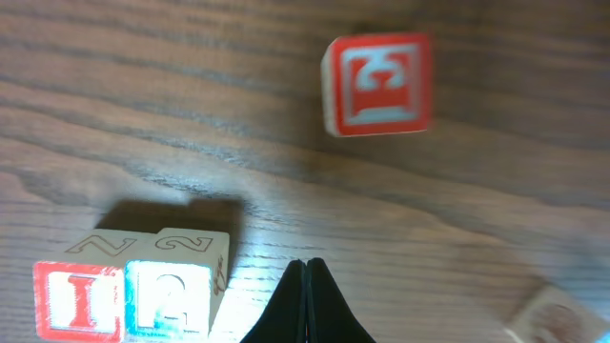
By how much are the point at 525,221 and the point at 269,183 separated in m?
0.114

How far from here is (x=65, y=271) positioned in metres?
0.103

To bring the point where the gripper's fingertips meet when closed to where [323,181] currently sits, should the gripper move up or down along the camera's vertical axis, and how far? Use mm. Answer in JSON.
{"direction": "up", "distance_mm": 30}

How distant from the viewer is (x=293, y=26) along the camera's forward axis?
12.0cm

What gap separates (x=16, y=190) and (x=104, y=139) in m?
0.044

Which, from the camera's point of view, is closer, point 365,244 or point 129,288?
point 129,288

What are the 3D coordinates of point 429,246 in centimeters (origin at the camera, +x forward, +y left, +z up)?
(13.7, -5.7, -3.4)

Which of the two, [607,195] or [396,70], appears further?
[607,195]

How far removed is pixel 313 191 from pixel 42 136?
11.3cm

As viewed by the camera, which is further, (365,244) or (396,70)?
(365,244)

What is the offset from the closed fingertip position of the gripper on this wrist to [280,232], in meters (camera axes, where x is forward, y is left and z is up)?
(0.040, 0.009, 0.008)

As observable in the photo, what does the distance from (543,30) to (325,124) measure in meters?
0.094

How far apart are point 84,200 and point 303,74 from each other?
107 mm

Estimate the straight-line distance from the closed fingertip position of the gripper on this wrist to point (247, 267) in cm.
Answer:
5.0

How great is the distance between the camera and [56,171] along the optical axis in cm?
12.8

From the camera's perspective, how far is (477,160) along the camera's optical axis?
131 millimetres

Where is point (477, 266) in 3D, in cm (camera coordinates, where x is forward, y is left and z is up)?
(13.9, -8.0, -4.4)

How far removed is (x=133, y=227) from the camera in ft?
0.437

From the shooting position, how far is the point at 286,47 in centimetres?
12.1

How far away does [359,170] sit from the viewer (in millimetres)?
130

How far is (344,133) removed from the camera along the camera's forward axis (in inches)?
3.84

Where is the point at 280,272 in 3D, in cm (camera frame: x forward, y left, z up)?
(13.8, 1.0, -4.6)

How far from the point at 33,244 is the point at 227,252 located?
0.085m

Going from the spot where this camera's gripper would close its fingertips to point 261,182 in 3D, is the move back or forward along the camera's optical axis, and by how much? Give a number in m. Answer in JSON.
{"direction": "forward", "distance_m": 0.036}

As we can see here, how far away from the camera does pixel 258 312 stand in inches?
5.56
